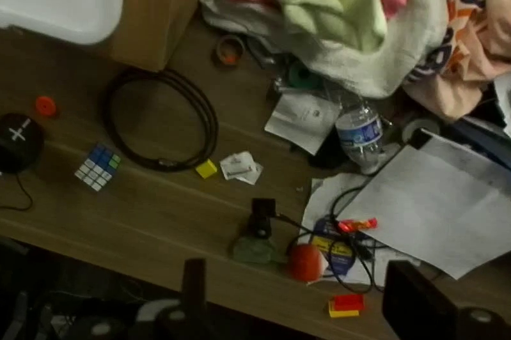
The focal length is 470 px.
toward the pale green towel seen at [338, 16], the camera-relative depth direction for the puzzle cube seen at [98, 167]: closer
from the camera's view, the puzzle cube seen at [98, 167] is, relative to the pale green towel seen at [338, 16], on the left.
The horizontal direction the black round speaker must move in the image to reach the puzzle cube seen at [98, 167] is right.
In the image, the black round speaker is, relative to the orange ball, on the left.
the pale green towel seen at [338, 16] is the destination; in depth from the camera, the orange ball goes closer
The way the puzzle cube seen at [98, 167] must go, vertically in the frame, to land at the orange ball is down.
